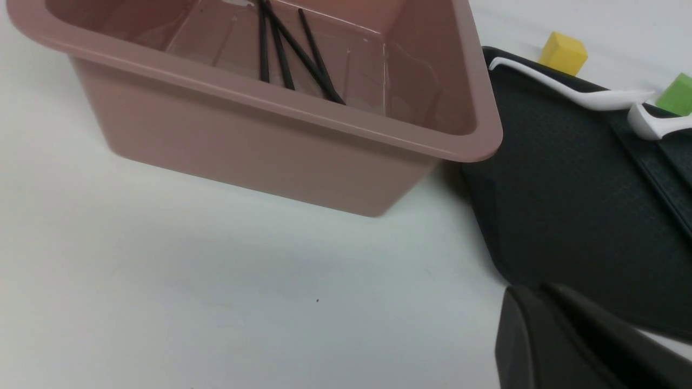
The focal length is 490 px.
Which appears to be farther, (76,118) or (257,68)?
(257,68)

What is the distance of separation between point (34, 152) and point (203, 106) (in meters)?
0.108

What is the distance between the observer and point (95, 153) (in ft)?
0.894

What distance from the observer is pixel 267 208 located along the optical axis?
0.283m

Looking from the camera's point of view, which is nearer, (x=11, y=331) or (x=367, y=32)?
(x=11, y=331)

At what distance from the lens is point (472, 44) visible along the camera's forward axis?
30.9 centimetres

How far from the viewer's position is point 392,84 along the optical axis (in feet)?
1.348

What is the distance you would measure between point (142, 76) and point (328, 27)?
0.275 m

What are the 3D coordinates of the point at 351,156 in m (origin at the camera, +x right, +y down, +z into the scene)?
(0.001, -0.022, 0.246)

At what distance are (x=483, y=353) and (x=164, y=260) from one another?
17.1cm

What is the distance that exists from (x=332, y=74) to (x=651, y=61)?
1.559 feet

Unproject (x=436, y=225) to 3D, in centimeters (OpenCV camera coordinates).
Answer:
(5.7, 1.6, 31.8)

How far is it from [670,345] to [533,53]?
1.197 feet

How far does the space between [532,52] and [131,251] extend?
49.4 centimetres

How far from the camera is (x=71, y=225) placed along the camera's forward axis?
0.237 m

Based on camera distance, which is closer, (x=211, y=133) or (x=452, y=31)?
(x=211, y=133)

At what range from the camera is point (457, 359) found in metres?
0.252

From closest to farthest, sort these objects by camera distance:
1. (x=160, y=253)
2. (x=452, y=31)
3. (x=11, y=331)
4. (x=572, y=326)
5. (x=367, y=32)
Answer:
(x=572, y=326)
(x=11, y=331)
(x=160, y=253)
(x=452, y=31)
(x=367, y=32)

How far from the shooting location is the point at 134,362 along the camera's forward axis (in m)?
0.204

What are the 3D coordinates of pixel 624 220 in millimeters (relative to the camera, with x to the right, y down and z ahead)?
(211, 15, 375)

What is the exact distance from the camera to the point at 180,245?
0.815 feet

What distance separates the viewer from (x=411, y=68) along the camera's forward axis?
376 millimetres

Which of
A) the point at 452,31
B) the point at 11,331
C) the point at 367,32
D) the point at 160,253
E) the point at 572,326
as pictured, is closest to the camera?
the point at 572,326
